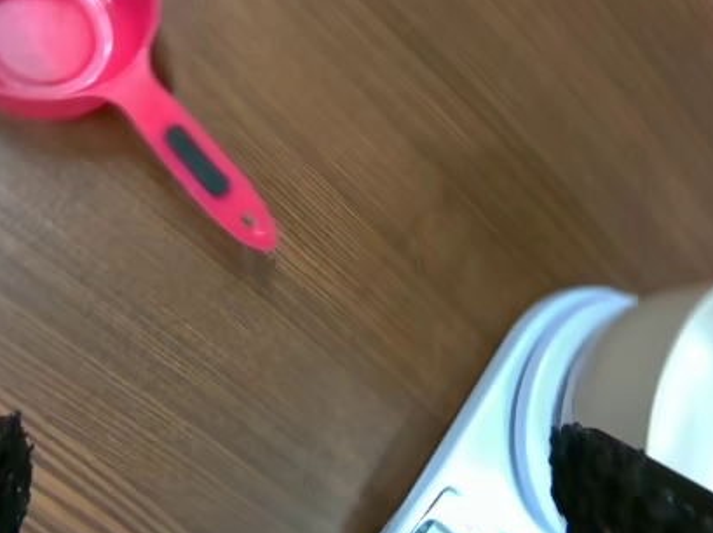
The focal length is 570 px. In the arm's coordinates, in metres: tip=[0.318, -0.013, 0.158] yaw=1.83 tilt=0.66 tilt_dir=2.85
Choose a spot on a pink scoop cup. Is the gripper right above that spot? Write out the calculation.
Pink scoop cup: pixel (33, 14)
Spot straight below the gripper: (158, 360)
Error right in the picture ~ -0.058 m
Error up in the picture ~ 0.149 m
Picture right, in the arm's axes = (cos(yaw), sin(yaw)) = (cos(1.83), sin(1.83)) = (-0.256, 0.967)
Picture up, in the arm's axes = (-sin(yaw), cos(yaw)) = (-0.967, -0.256)
Move = error right * picture right + error up * picture up = -0.058 * (-0.256, 0.967) + 0.149 * (-0.967, -0.256) = (-0.129, -0.094) m
New position = tip + move = (0.318, -0.013) + (-0.129, -0.094) = (0.189, -0.107) m
Length of the move = sqrt((-0.129)**2 + (-0.094)**2) = 0.160 m
Lined up (within 0.02 m)? 0.160 >= 0.02, so no
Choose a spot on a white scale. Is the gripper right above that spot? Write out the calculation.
White scale: pixel (475, 519)
Spot straight below the gripper: (158, 360)
Error right in the picture ~ 0.157 m
Error up in the picture ~ -0.082 m
Picture right, in the arm's axes = (cos(yaw), sin(yaw)) = (cos(1.83), sin(1.83)) = (-0.256, 0.967)
Picture up, in the arm's axes = (-sin(yaw), cos(yaw)) = (-0.967, -0.256)
Move = error right * picture right + error up * picture up = 0.157 * (-0.256, 0.967) + (-0.082) * (-0.967, -0.256) = (0.039, 0.173) m
New position = tip + move = (0.318, -0.013) + (0.039, 0.173) = (0.357, 0.160) m
Length of the move = sqrt(0.039**2 + 0.173**2) = 0.177 m
Lined up (within 0.02 m)? 0.177 >= 0.02, so no
